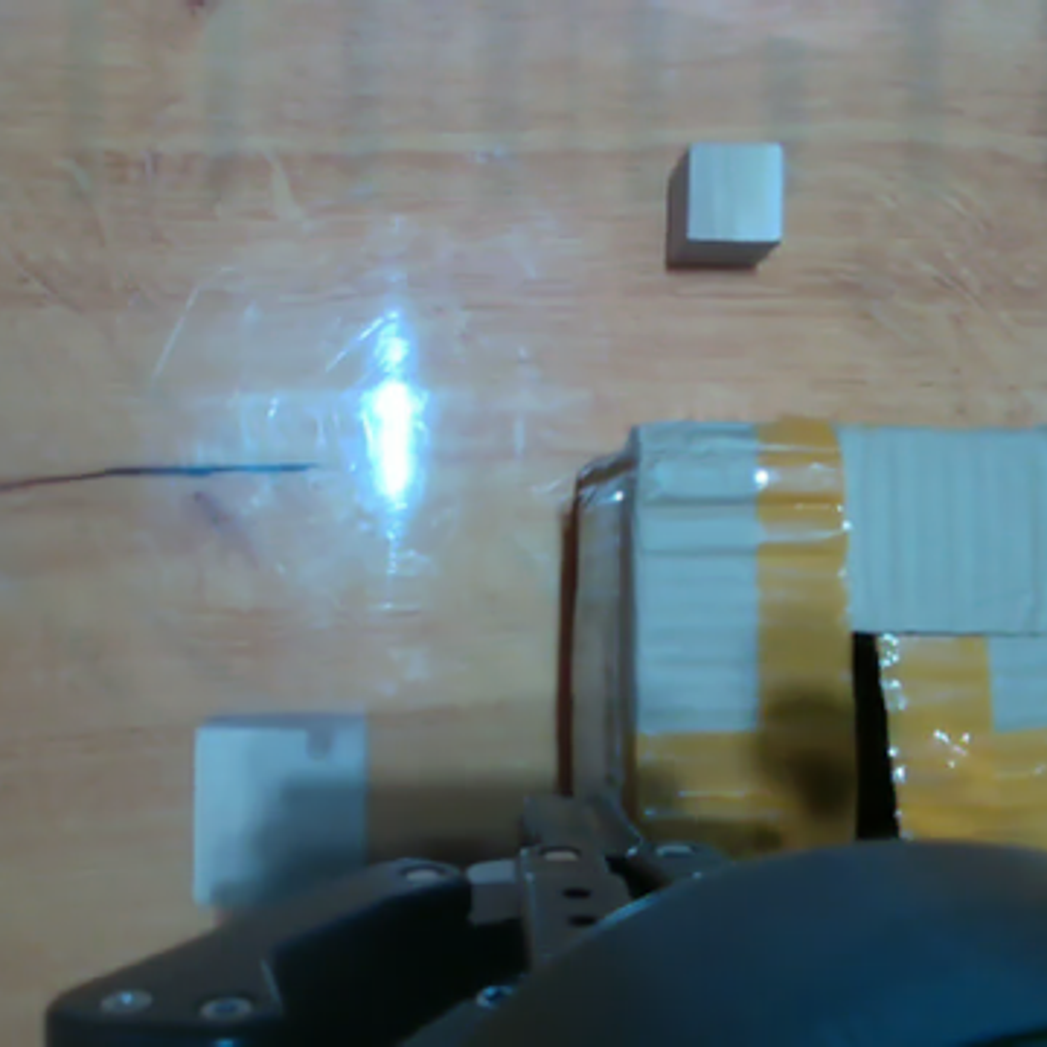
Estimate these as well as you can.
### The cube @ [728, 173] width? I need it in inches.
Approximately 1.3in.

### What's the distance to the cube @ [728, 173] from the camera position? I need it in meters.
Approximately 0.398m.

